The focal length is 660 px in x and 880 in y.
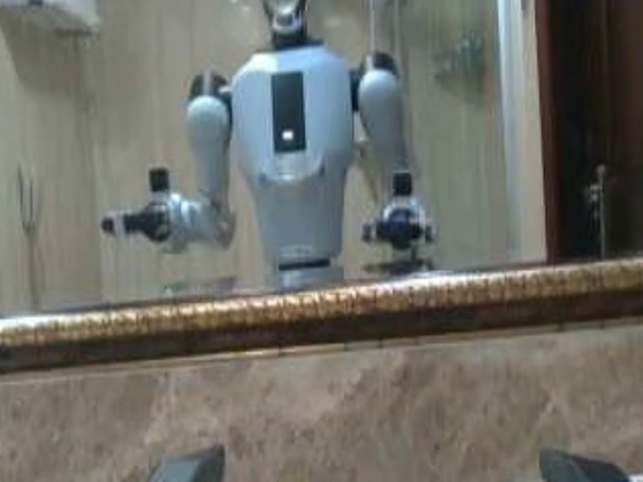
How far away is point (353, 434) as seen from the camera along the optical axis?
712 mm

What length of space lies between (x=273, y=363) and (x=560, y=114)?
1176 millimetres

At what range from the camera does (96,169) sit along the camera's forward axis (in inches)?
114.71

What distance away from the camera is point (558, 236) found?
164.4 cm

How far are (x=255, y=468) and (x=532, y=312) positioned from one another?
12.73 inches

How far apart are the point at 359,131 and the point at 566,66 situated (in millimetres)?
547

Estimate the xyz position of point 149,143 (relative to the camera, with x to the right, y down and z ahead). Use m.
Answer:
(-0.736, -0.315, 2.887)

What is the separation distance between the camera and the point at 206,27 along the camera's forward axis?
2.888 metres

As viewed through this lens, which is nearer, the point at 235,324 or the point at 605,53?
the point at 235,324

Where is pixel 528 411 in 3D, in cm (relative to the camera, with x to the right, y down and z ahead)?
(21.7, 13.4, 68.3)

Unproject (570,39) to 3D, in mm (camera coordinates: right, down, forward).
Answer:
(623, -377, 1627)

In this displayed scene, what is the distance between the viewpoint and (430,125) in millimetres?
2801

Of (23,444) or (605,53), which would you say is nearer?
(23,444)

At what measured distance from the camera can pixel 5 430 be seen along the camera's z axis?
2.530 ft

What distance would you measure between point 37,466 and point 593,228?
1.331 metres

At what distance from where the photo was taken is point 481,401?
0.691 m

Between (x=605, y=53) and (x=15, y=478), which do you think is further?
(x=605, y=53)

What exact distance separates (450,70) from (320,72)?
4.841 feet

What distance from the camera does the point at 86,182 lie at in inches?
115.53

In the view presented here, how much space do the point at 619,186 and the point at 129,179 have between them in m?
2.073

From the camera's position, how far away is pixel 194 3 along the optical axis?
289.8cm
